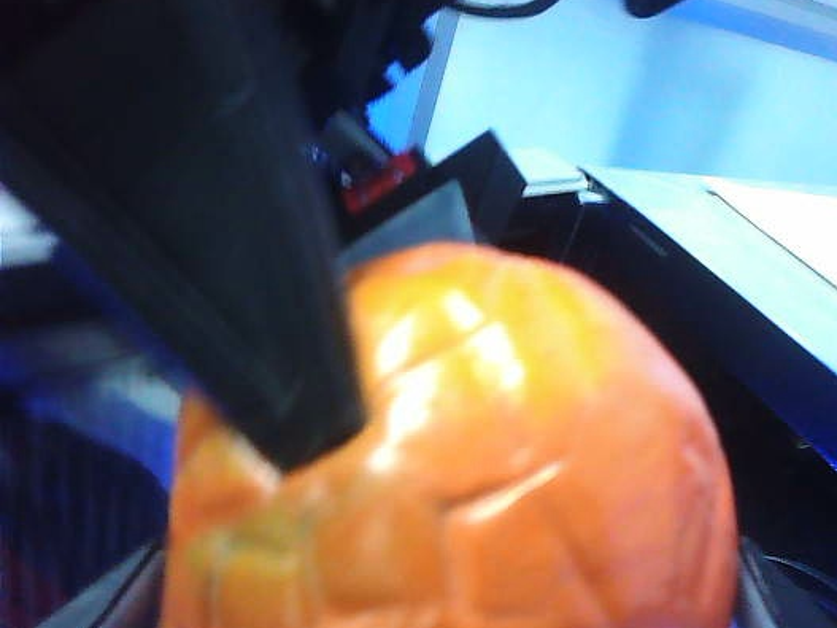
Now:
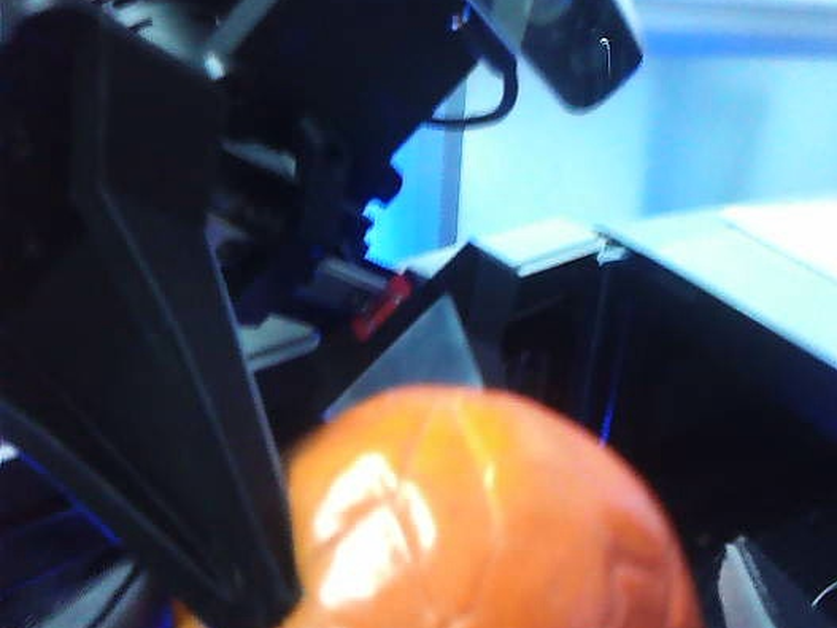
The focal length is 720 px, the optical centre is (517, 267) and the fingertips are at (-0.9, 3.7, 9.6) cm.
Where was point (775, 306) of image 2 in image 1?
[745, 275]
